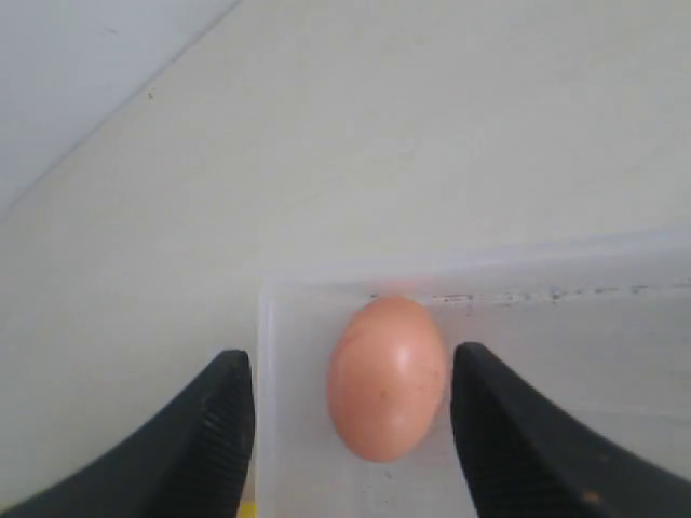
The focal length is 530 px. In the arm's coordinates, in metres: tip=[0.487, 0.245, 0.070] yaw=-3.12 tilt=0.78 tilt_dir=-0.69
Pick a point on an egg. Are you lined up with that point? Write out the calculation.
Egg: at (388, 378)
Where the gripper would land if lowered vertically: (501, 356)
Offset right in the picture ≈ -0.021 m
Offset up in the picture ≈ -0.006 m
Picture right, in the arm's axes = (cos(yaw), sin(yaw)) = (cos(-3.12), sin(-3.12)) = (-1.000, -0.022)
Picture up, in the arm's axes = (-sin(yaw), cos(yaw)) = (0.022, -1.000)
Move = offset right × picture right + offset up × picture up = -0.021 × (-1.000, -0.022) + (-0.006) × (0.022, -1.000) = (0.021, 0.006) m
Target = tip + move = (0.487, 0.245) + (0.021, 0.006) = (0.508, 0.251) m
Length of the move = √(0.021² + 0.006²) = 0.022 m
Lined up (within 0.02 m)? 0.022 ≥ 0.02, so no
